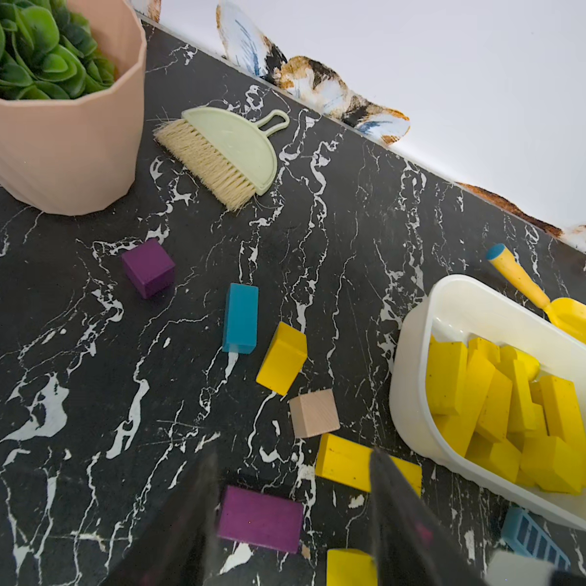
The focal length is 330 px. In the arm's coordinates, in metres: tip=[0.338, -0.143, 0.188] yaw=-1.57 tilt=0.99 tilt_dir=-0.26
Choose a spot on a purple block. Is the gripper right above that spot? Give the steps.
Purple block: pixel (261, 519)
Spot straight below the gripper: (209, 466)
Error right in the image ≈ 0.037 m
Error up in the image ≈ -0.031 m
Image right, in the arm's axes = (cos(yaw), sin(yaw)) = (cos(-1.57), sin(-1.57)) = (0.001, -1.000)
Image up, in the arm's axes = (-sin(yaw), cos(yaw)) = (1.000, 0.001)
Move = error right * image right + error up * image up = 0.037 * (0.001, -1.000) + (-0.031) * (1.000, 0.001) = (-0.031, -0.037) m
New position = tip + move = (0.338, -0.143) + (-0.031, -0.037) = (0.307, -0.180) m
Distance to move = sqrt((-0.031)^2 + (-0.037)^2) = 0.048 m
Lined up (within 0.02 m)? 0.048 >= 0.02, so no
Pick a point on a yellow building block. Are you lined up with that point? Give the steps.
Yellow building block: pixel (287, 352)
Spot straight below the gripper: (209, 466)
Error right in the image ≈ 0.050 m
Error up in the image ≈ 0.078 m
Image right, in the arm's axes = (cos(yaw), sin(yaw)) = (cos(-1.57), sin(-1.57)) = (0.001, -1.000)
Image up, in the arm's axes = (-sin(yaw), cos(yaw)) = (1.000, 0.001)
Move = error right * image right + error up * image up = 0.050 * (0.001, -1.000) + 0.078 * (1.000, 0.001) = (0.078, -0.050) m
New position = tip + move = (0.338, -0.143) + (0.078, -0.050) = (0.416, -0.193) m
Distance to move = sqrt(0.078^2 + (-0.050)^2) = 0.093 m
Lined up (within 0.02 m)? 0.093 >= 0.02, so no
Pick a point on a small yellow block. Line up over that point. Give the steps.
Small yellow block: pixel (447, 363)
Spot straight below the gripper: (209, 466)
Error right in the image ≈ 0.188 m
Error up in the image ≈ 0.074 m
Image right, in the arm's axes = (cos(yaw), sin(yaw)) = (cos(-1.57), sin(-1.57)) = (0.001, -1.000)
Image up, in the arm's axes = (-sin(yaw), cos(yaw)) = (1.000, 0.001)
Move = error right * image right + error up * image up = 0.188 * (0.001, -1.000) + 0.074 * (1.000, 0.001) = (0.074, -0.188) m
New position = tip + move = (0.338, -0.143) + (0.074, -0.188) = (0.412, -0.331) m
Distance to move = sqrt(0.074^2 + (-0.188)^2) = 0.202 m
Lined up before moving (within 0.02 m)? 0.202 >= 0.02, so no
